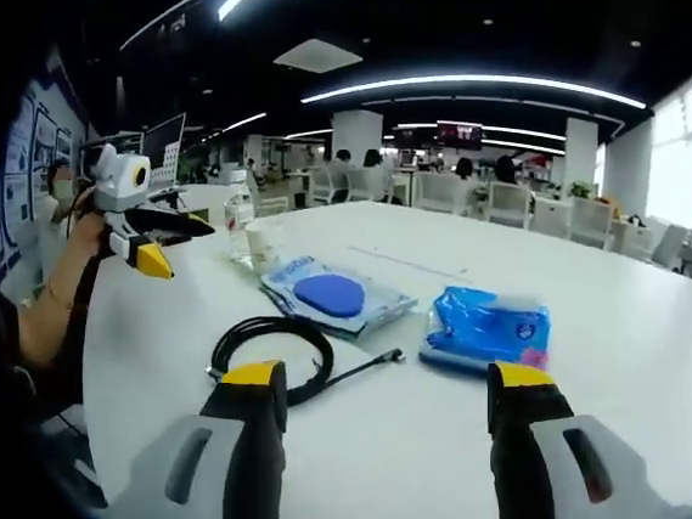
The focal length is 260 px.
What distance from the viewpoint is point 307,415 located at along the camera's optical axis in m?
0.185

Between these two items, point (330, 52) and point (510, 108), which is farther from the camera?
point (510, 108)

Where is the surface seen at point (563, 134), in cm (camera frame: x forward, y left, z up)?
(347.8, -446.6, 267.3)

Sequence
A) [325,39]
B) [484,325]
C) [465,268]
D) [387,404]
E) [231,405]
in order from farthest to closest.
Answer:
[325,39] → [465,268] → [484,325] → [387,404] → [231,405]

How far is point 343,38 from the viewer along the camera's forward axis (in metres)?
2.423

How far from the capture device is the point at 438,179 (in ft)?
8.594

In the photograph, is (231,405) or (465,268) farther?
(465,268)

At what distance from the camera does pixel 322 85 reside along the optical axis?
4189mm

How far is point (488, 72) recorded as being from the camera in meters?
2.806

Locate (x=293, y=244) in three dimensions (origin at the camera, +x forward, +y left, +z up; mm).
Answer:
(607, 125, 34)

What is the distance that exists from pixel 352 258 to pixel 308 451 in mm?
403

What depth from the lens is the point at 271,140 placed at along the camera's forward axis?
5.365m

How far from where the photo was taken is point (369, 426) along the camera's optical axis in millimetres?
175

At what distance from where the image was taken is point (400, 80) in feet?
11.664

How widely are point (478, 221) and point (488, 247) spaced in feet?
1.145

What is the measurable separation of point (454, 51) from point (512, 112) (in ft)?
7.833

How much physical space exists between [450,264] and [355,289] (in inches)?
9.44

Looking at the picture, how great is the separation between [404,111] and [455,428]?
19.490 feet

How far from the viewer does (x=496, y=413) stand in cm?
6.7

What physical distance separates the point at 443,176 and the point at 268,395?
2884 millimetres

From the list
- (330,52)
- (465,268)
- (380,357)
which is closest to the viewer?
(380,357)

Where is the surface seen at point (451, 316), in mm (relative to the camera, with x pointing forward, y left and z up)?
(233, -102, -57)

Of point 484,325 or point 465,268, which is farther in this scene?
point 465,268
